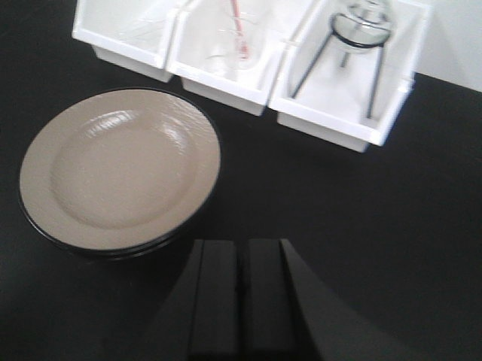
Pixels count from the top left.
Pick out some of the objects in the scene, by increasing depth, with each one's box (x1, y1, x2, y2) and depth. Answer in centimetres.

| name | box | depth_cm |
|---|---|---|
| beige plate | [20, 89, 220, 251] | 44.8 |
| white plastic bin | [167, 0, 314, 115] | 54.6 |
| white plastic bin | [269, 0, 432, 152] | 58.4 |
| white plastic bin | [72, 0, 188, 82] | 64.7 |

